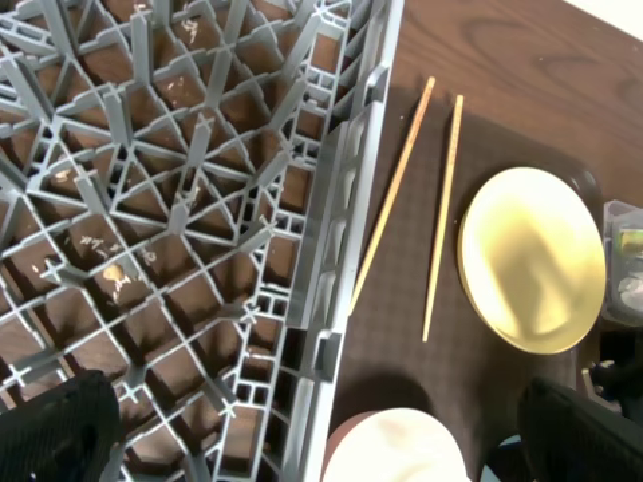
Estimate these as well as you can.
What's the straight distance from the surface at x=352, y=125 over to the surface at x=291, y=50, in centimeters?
Roughly 8.6cm.
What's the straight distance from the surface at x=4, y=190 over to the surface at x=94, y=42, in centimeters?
Roughly 12.7cm.
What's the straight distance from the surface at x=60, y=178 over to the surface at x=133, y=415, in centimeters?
Roughly 17.4cm.
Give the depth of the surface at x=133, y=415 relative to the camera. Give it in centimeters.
About 29.8cm.
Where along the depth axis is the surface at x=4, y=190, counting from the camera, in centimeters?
Close to 28.2cm.
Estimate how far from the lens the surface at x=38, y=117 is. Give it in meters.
I'd say 0.293m.
